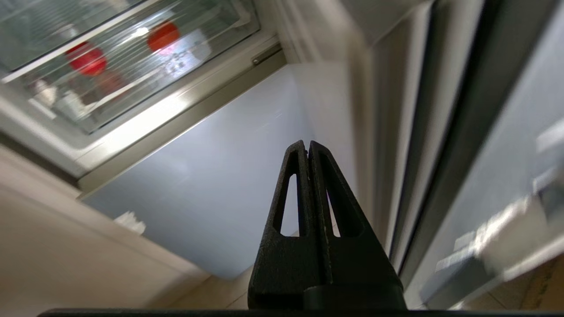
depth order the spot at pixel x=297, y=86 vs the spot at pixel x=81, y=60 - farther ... The spot at pixel x=297, y=86.
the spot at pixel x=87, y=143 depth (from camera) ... 60 centimetres.
